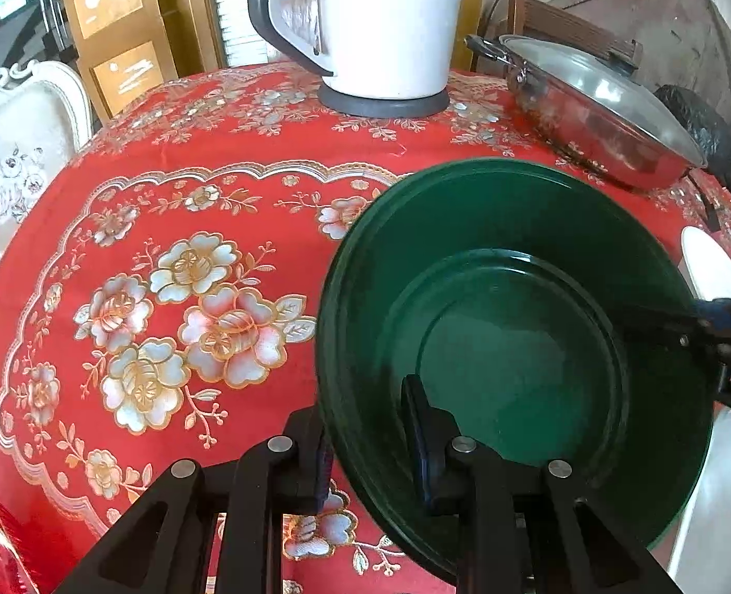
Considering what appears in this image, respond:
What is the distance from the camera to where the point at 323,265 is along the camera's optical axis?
0.574 feet

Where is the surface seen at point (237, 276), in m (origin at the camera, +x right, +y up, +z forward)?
(-0.072, 0.012, 0.170)

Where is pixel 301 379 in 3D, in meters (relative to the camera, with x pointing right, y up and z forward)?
(-0.030, -0.038, 0.142)

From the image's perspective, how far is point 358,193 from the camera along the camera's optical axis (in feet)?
0.676

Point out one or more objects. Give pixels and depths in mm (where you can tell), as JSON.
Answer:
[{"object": "round tabletop", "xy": [227, 140], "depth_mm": 248}, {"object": "white electric kettle", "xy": [389, 25]}, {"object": "dark green bowl", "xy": [508, 332], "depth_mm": 149}, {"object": "pale carved chair", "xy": [14, 140]}, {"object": "lidded steel wok", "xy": [602, 119], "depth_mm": 175}]

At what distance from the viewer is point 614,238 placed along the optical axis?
0.423 feet

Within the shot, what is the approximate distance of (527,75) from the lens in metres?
0.212

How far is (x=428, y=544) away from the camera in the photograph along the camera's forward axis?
0.199 feet

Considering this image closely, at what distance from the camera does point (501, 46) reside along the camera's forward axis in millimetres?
217

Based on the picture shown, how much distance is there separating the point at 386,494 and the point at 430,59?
311mm

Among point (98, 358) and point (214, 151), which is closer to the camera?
point (98, 358)

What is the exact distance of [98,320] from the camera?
0.507 ft

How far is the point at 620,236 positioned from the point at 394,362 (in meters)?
0.135

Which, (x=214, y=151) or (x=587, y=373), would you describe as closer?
(x=587, y=373)

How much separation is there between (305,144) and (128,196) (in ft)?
0.540

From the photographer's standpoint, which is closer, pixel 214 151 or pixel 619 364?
pixel 619 364

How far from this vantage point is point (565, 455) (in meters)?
0.117

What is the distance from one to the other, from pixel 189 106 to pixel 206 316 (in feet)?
1.052
